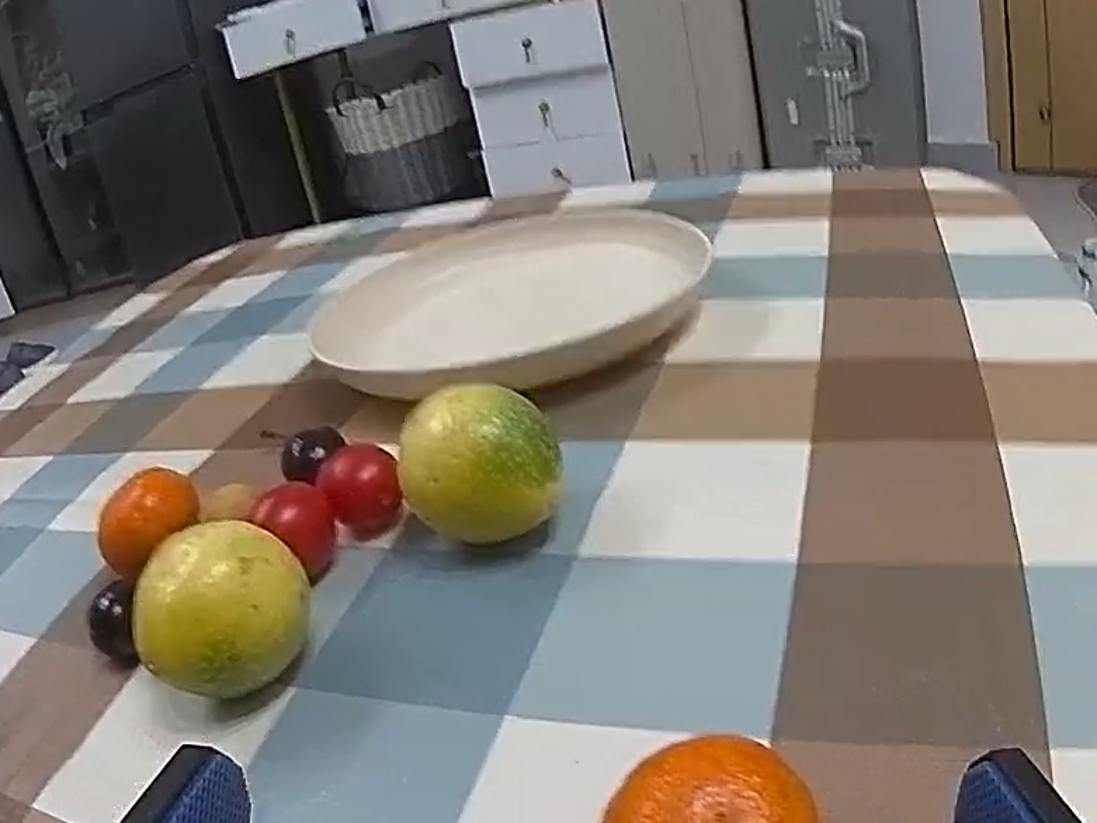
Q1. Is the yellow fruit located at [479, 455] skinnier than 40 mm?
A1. no

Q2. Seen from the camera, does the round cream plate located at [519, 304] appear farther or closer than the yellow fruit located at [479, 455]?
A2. farther

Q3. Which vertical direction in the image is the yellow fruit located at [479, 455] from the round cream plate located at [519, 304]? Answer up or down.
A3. down

